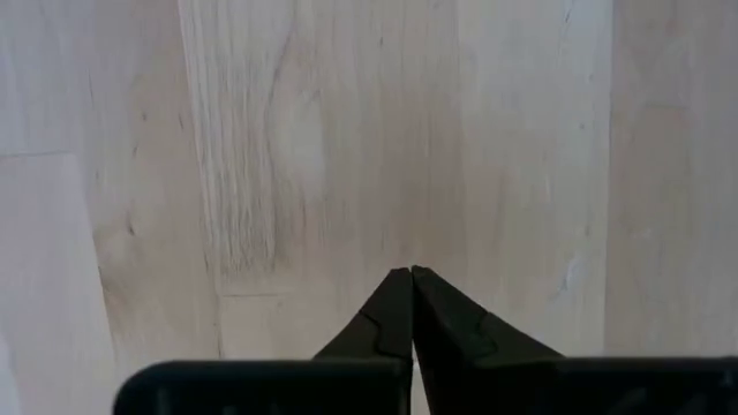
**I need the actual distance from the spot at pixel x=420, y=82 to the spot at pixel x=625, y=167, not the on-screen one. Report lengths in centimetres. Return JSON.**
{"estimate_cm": 7.2}

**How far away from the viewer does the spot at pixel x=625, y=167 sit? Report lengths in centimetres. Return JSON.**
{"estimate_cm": 12.0}

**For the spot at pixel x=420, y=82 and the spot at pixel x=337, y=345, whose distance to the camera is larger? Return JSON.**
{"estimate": "spot at pixel x=420, y=82"}

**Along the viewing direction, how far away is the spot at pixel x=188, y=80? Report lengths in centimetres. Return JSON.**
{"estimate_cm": 13.1}

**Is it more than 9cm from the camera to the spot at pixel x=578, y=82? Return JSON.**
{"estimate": true}

